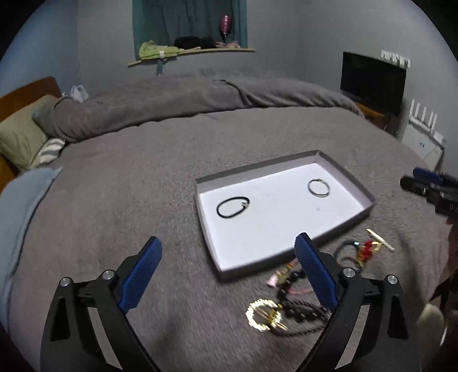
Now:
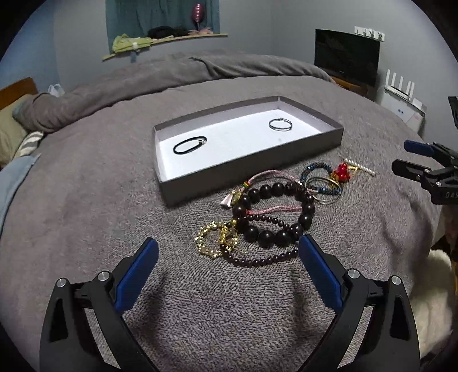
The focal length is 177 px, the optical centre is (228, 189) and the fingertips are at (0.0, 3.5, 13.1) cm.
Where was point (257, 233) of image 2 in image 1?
[295, 313]
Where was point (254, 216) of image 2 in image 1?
[295, 300]
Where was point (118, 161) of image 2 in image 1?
[157, 211]
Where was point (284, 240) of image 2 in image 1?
[314, 317]
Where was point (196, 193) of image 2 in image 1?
[246, 273]
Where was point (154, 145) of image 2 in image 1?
[197, 203]
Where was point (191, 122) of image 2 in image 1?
[233, 177]
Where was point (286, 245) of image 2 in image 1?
[315, 321]
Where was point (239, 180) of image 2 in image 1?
[283, 261]
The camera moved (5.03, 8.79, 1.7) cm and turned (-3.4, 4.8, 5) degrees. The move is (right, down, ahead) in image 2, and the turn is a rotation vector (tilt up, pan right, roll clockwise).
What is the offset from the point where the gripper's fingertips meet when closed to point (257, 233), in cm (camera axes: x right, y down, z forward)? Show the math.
Same point in image 1: (295, 313)
Lens distortion: too large to triangulate
Depth by eye ≈ 15.3 cm
Right of the camera ≈ 2.6 cm
Down from the camera ≈ 4.0 cm
From the fingertips = (right, down, depth) - fingertips = (2.6, 4.0, 15.3) - (0.0, 3.5, 13.1) = (2.6, 0.5, 2.2) cm
Between the fingers? no
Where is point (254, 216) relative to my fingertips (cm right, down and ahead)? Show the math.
Same point in image 1: (295, 300)
Lens distortion: too large to triangulate
Depth by eye ≈ 16.2 cm
Right of the camera = (x - centre x) × depth / focal length = (254 - 228) × 16.2 / 177 = 2.4 cm
Down from the camera = (y - centre y) × depth / focal length = (216 - 189) × 16.2 / 177 = 2.5 cm
From the fingertips = (right, down, depth) - fingertips = (2.4, 2.5, 16.2) - (0.0, 3.5, 13.1) = (2.4, -1.0, 3.1) cm
Between the fingers? no
